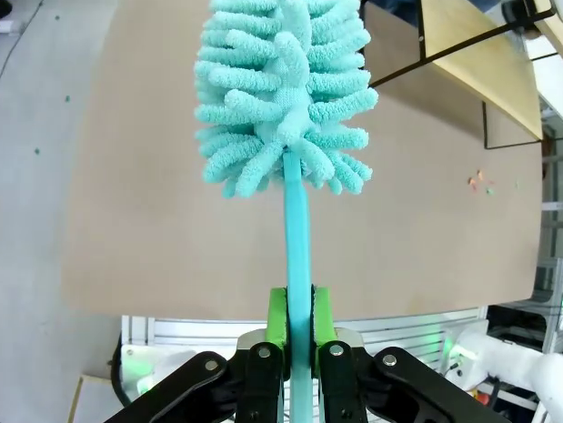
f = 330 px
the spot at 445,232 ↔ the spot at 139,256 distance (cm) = 56
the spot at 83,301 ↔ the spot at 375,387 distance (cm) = 40
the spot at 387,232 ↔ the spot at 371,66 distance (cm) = 30
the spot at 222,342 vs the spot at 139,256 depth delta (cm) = 18
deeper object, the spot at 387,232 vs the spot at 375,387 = spot at 387,232
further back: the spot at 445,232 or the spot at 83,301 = spot at 445,232
